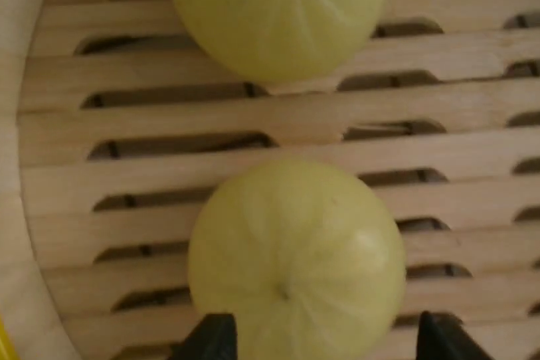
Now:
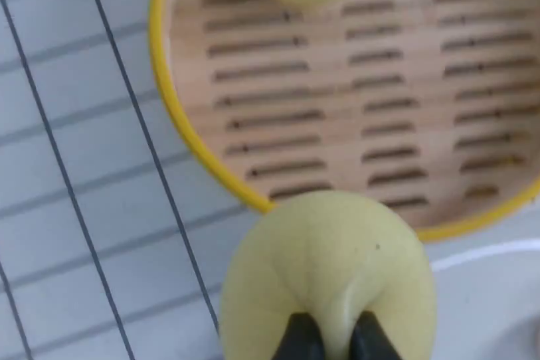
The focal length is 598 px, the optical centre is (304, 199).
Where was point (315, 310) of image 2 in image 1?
moved
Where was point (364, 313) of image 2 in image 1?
on the gripper
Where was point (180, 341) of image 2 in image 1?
out of view
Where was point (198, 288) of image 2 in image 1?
out of view
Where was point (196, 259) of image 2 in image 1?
out of view
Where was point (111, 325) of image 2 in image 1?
out of view
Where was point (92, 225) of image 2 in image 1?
out of view
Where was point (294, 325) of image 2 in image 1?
on the gripper
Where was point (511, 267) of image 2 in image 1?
out of view
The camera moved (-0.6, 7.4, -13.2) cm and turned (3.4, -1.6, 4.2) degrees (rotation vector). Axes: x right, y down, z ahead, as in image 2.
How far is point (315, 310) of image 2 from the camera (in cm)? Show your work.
Match in image 1: it moved, so can't triangulate
Depth ≈ 10.5 cm
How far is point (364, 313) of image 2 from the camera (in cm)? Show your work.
Match in image 1: it moves with the camera, so can't triangulate
Depth ≈ 10.8 cm
